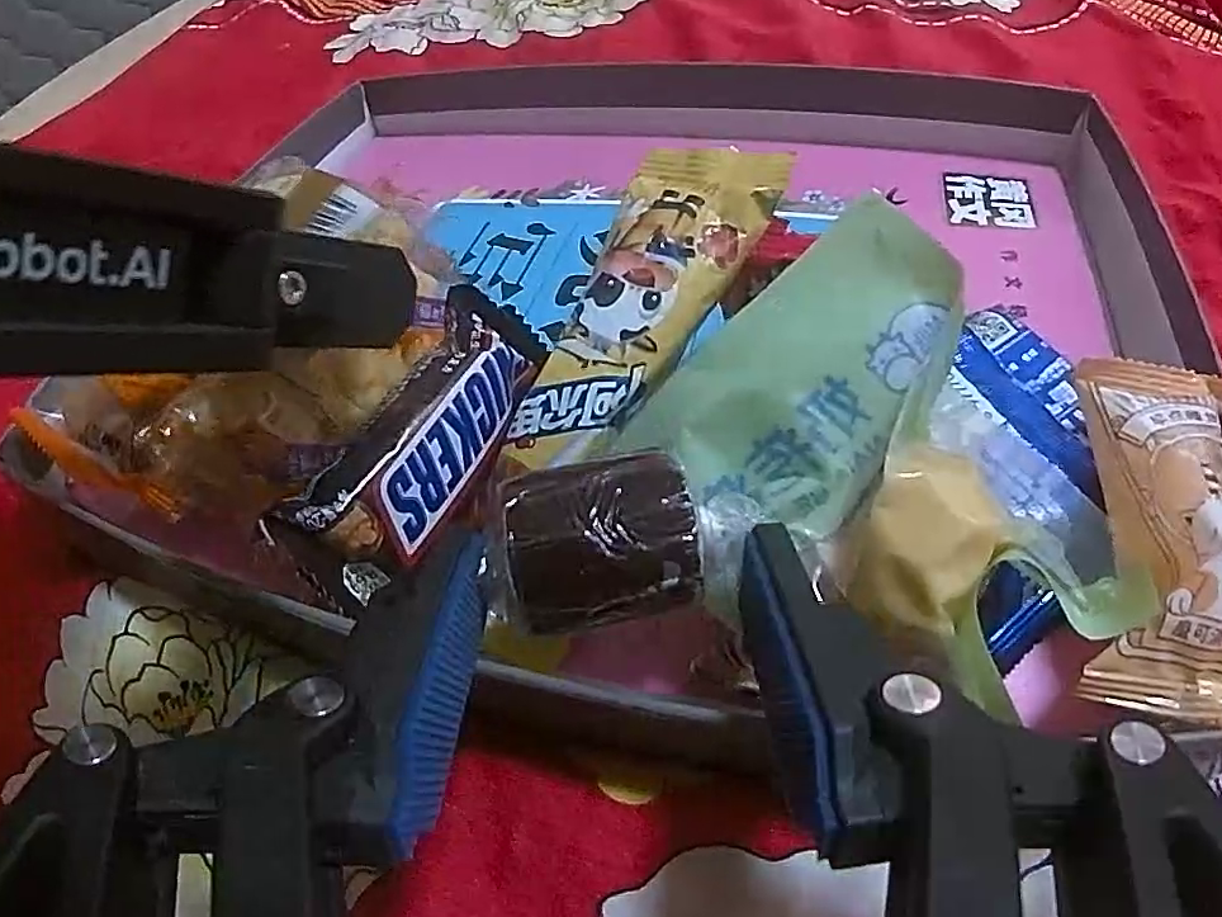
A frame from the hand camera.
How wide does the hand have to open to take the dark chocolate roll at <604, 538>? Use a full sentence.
A grasp on the dark chocolate roll at <604, 538> requires a jaw opening of about 2.8 cm.
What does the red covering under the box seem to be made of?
Fabric with a floral pattern
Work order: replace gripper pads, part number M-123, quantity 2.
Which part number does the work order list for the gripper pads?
The work order lists part number M-123.
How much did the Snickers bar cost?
The photo doesn't show a price for the Snickers bar, so I can't tell.
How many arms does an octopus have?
An octopus has eight arms.
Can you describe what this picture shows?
A black gripper with blue ridged pads reaches toward a shallow box of wrapped snacks sitting on a red floral cloth.
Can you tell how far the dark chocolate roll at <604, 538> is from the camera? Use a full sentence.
The camera is separated from the dark chocolate roll at <604, 538> by 10.8 cm.
